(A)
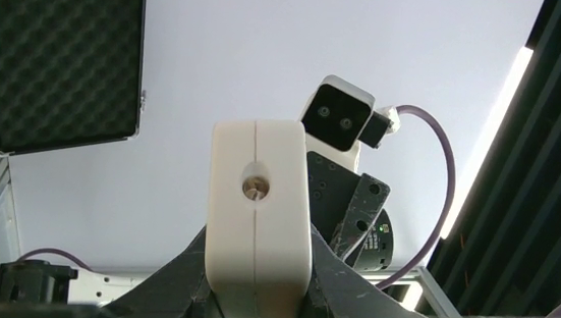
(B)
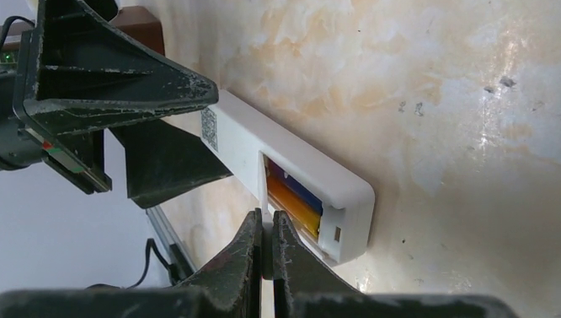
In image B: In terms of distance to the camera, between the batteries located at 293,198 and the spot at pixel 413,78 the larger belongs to the batteries located at 293,198.
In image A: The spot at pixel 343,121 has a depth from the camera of 0.318 m.
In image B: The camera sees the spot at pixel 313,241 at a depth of 0.153 m.
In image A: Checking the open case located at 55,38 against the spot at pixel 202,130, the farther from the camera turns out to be the spot at pixel 202,130.
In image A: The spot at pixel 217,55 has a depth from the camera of 0.747 m.
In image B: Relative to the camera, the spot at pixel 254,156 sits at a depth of 0.184 m.
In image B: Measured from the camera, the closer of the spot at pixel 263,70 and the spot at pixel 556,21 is the spot at pixel 556,21.
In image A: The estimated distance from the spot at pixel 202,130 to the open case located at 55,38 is 0.305 m.
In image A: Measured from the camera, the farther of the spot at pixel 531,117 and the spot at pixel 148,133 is the spot at pixel 531,117.
